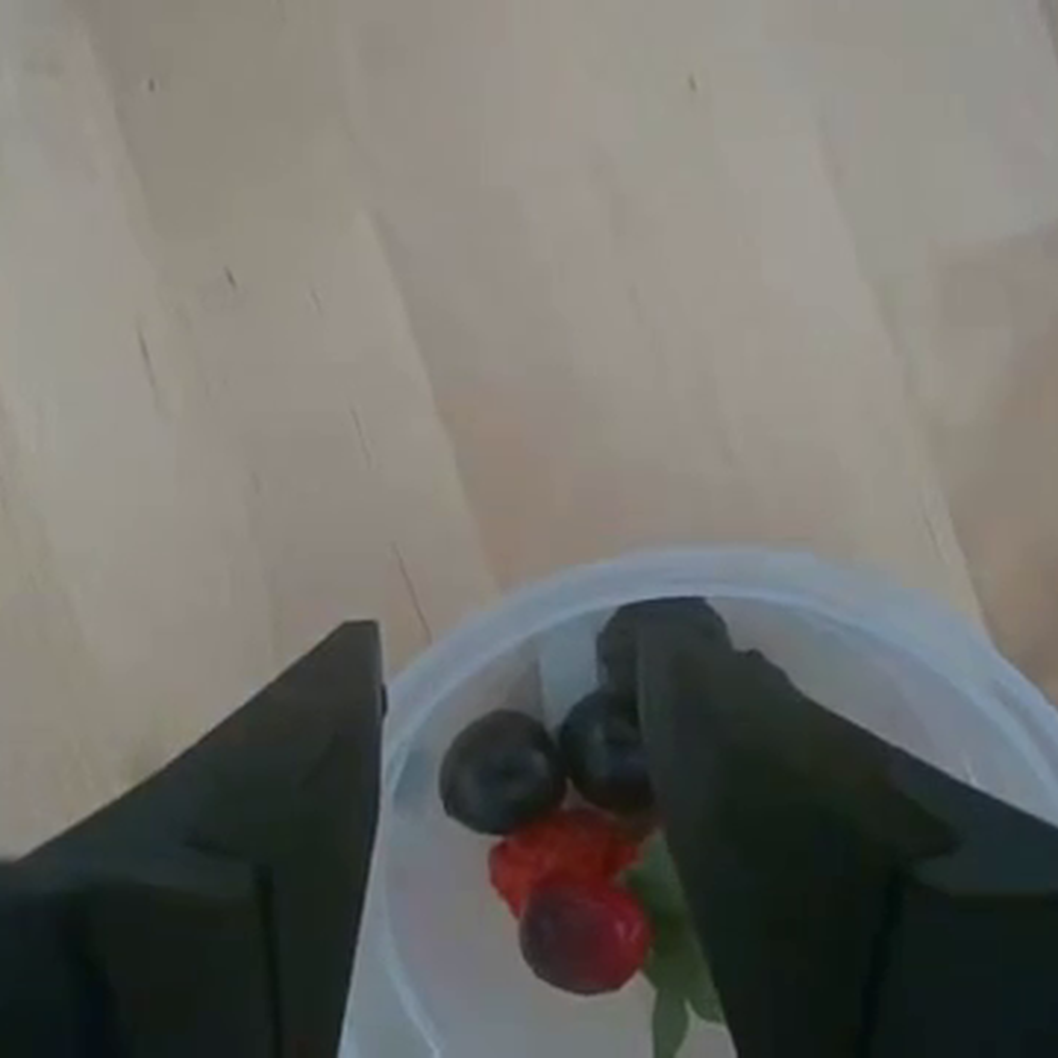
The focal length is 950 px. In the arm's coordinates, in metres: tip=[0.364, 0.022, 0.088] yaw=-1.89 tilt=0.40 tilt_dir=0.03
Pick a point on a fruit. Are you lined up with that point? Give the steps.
Fruit: pixel (501, 768)
Spot straight below the gripper: (549, 617)
Error right in the image: about -0.008 m
Error up in the image: about -0.026 m
Image right, in the arm's axes = (cos(yaw), sin(yaw)) = (cos(-1.89), sin(-1.89)) = (-0.314, -0.949)
Image up, in the arm's axes = (-sin(yaw), cos(yaw)) = (0.949, -0.314)
Move = error right * image right + error up * image up = -0.008 * (-0.314, -0.949) + (-0.026) * (0.949, -0.314) = (-0.022, 0.016) m
Target = tip + move = (0.364, 0.022) + (-0.022, 0.016) = (0.342, 0.038) m
Distance to move = sqrt((-0.022)^2 + 0.016^2) = 0.027 m
Lined up (within 0.02 m)? 0.027 >= 0.02, so no
